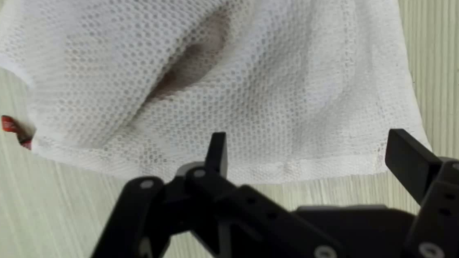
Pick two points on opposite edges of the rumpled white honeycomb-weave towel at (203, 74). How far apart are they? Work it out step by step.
Physical size ~ 32.9 cm
Edge pixels: (15, 74), (409, 74)
Apparent size = 409 - 15 = 394 px
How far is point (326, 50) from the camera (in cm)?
22.9
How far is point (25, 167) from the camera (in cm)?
26.8
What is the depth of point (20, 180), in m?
0.27
